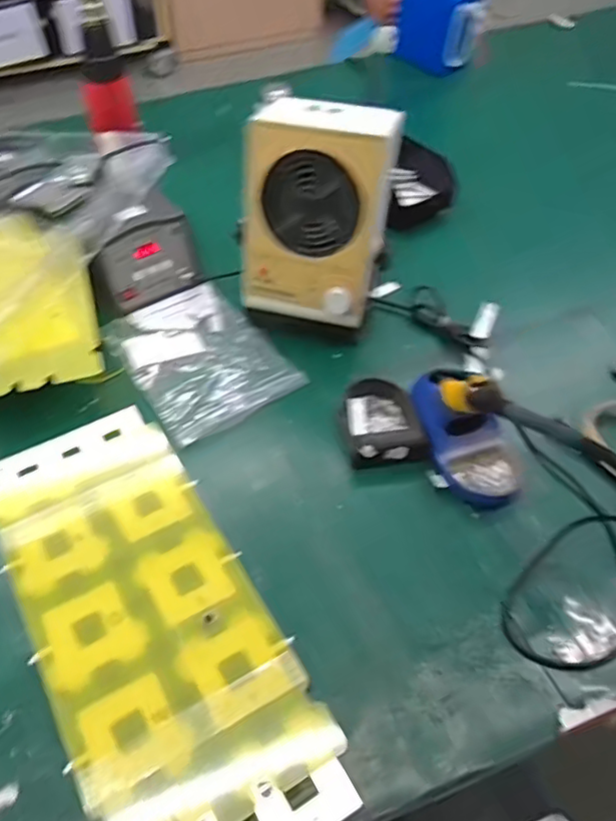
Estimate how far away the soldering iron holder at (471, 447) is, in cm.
61.5
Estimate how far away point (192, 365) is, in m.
0.728
